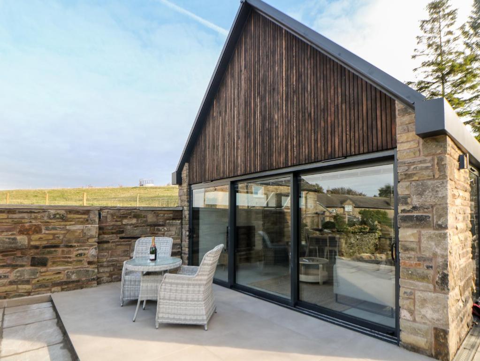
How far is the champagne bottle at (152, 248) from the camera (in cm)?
461.7
